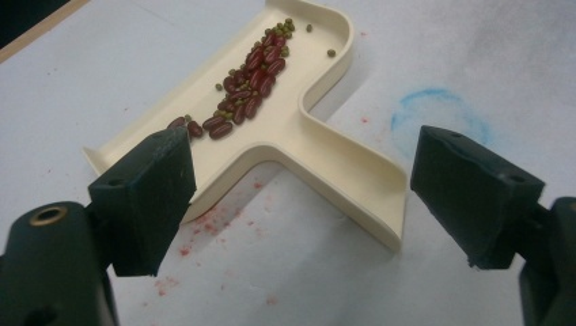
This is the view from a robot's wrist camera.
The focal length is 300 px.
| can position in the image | not found |
